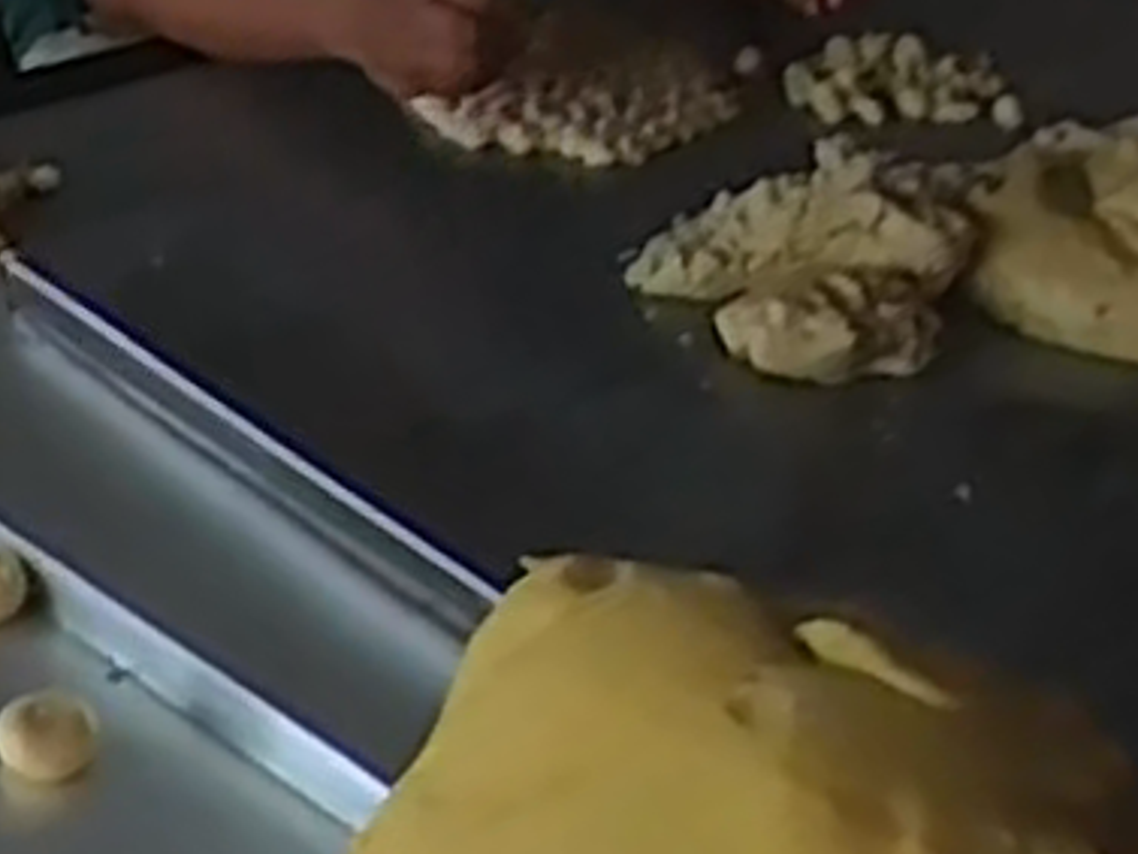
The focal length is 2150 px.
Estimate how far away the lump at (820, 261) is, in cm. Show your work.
Edge pixels: (628, 261), (969, 261)
Physical size ≈ 19.2 cm
Apparent size = 969 - 628 = 341 px
Depth = focal length * physical size / apparent size = 2150 * 19.2 / 341 = 121.1 cm
